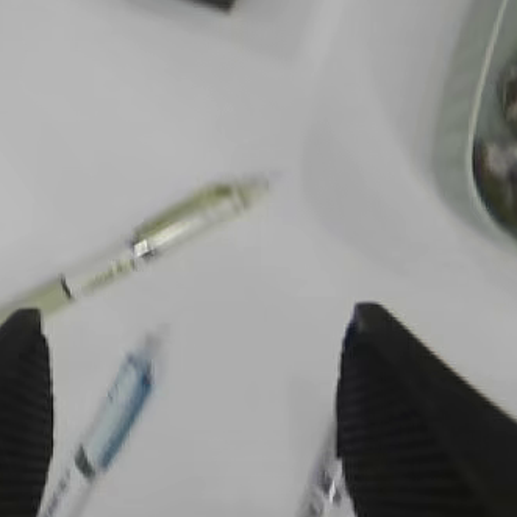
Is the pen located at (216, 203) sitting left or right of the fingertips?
right
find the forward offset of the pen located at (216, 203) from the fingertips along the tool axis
0.185 m
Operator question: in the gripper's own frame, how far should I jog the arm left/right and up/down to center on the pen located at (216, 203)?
0.014 m right, 0.073 m down
